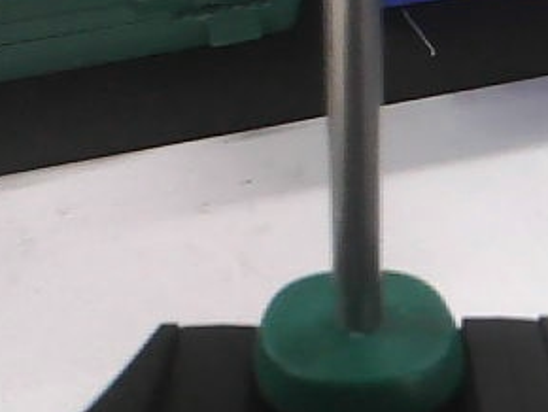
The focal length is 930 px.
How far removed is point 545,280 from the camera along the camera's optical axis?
1.833 feet

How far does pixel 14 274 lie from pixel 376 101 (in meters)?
0.490

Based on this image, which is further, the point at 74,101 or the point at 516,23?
the point at 516,23

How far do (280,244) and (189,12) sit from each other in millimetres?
163

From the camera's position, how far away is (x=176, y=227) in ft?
1.935

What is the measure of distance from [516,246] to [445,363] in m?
0.486

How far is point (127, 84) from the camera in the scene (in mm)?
627

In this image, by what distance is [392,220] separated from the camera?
588 mm

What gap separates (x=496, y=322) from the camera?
11.4 centimetres

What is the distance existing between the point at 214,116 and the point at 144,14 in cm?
8.3

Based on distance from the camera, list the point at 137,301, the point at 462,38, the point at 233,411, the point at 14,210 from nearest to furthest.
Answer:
1. the point at 233,411
2. the point at 137,301
3. the point at 14,210
4. the point at 462,38

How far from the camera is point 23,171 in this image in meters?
0.619

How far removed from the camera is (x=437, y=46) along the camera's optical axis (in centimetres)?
65.8

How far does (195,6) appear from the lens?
0.604 m

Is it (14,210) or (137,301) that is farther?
(14,210)

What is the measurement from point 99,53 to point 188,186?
103mm

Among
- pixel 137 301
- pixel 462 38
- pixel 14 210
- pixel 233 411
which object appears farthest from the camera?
pixel 462 38

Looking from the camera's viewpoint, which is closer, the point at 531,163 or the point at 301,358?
the point at 301,358

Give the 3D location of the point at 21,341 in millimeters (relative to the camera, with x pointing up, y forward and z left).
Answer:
(-74, 540, 139)

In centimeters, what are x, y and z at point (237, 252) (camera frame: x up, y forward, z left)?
(-2.8, 57.7, 2.2)

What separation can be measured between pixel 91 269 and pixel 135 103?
0.398 ft

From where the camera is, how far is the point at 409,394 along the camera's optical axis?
106mm

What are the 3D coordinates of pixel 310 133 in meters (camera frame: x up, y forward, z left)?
(0.050, 0.640, -0.025)
